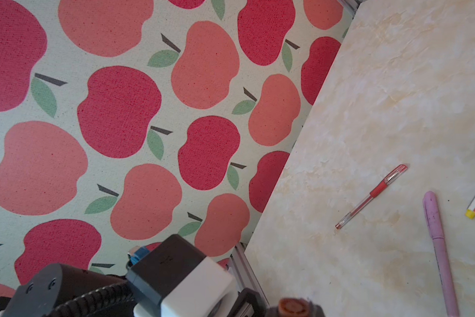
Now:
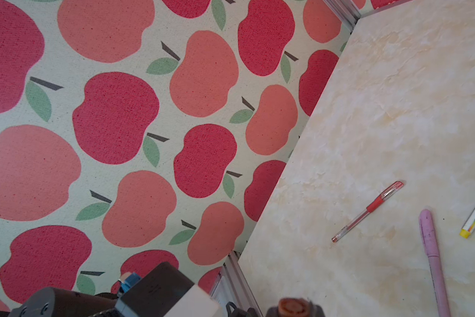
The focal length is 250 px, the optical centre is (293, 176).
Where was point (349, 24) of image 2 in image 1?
[351, 8]
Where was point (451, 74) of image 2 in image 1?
[456, 52]
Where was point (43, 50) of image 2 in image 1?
[45, 47]
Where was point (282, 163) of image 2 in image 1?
[285, 153]
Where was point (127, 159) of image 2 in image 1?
[132, 153]
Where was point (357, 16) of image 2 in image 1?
[358, 0]
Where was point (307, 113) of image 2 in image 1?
[310, 102]
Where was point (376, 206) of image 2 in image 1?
[380, 190]
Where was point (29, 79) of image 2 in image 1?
[34, 75]
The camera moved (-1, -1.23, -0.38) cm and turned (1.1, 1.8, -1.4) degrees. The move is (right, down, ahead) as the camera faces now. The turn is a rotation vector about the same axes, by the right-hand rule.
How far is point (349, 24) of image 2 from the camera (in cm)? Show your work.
In image 1: (351, 8)
Lens distortion: small, but non-square pixels can throw off triangulation
Depth by eye: about 73.4 cm
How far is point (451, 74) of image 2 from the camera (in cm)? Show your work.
In image 1: (456, 52)
Lens distortion: small, but non-square pixels can throw off triangulation
Depth by eye: about 39.5 cm
